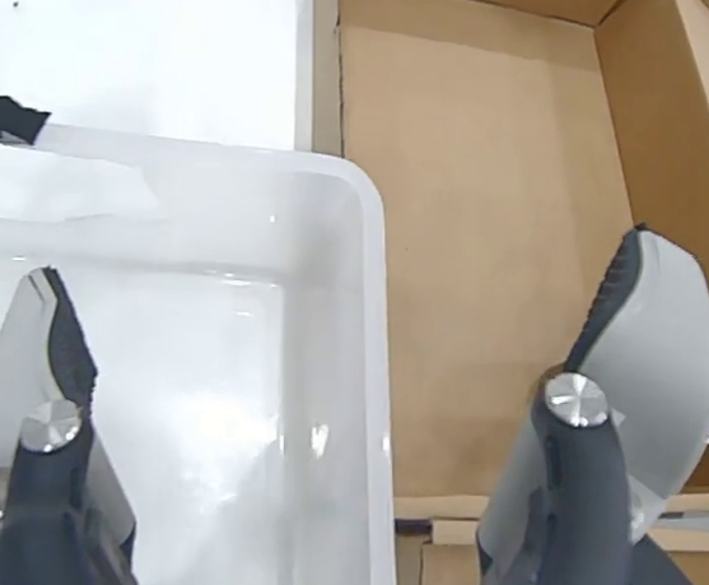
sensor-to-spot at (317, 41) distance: 32.8 centimeters
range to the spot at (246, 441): 27.3 centimeters
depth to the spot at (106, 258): 27.4 centimeters
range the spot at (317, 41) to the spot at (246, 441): 21.3 centimeters
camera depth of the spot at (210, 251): 27.5 centimeters
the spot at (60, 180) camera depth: 21.0 centimeters
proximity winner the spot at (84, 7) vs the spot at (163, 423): the spot at (163, 423)
